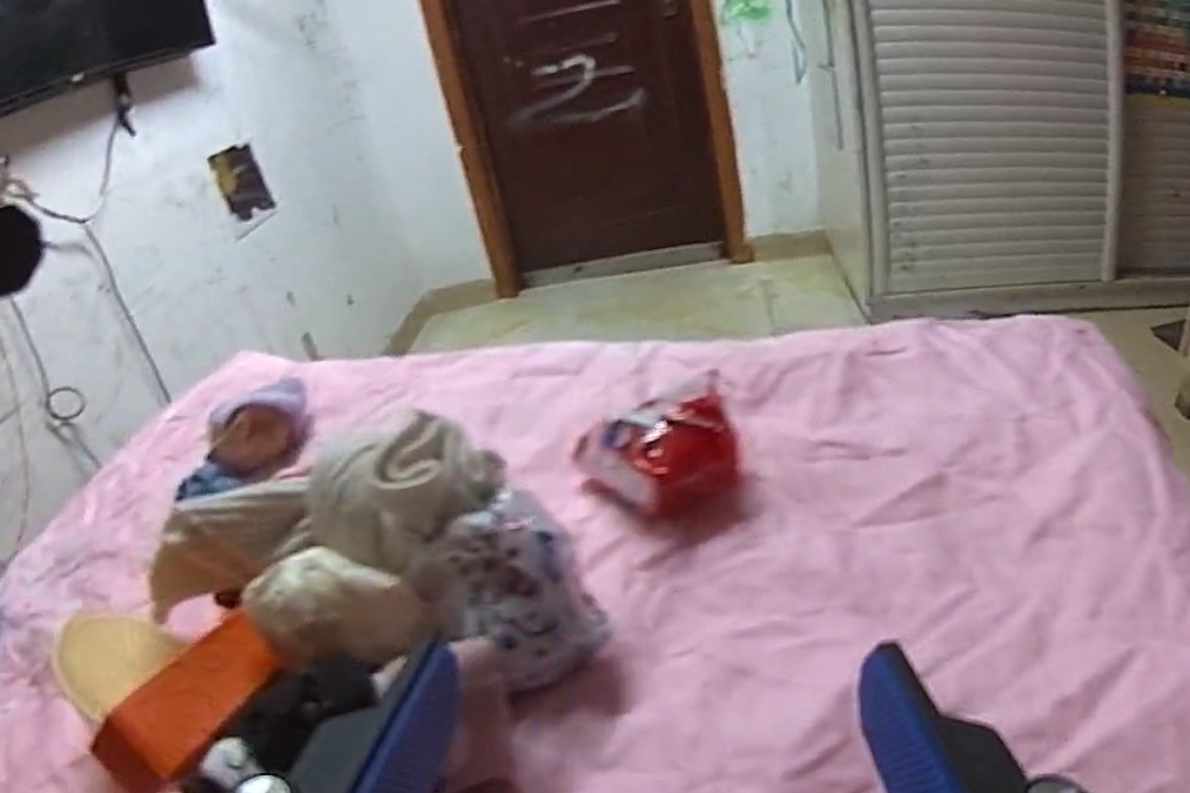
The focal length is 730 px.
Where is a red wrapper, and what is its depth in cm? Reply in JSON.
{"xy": [664, 456], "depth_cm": 24.4}
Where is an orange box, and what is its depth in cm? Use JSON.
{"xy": [187, 707], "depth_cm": 15.9}
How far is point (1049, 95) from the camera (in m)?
1.457
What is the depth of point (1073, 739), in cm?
15.2
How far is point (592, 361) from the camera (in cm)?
35.1
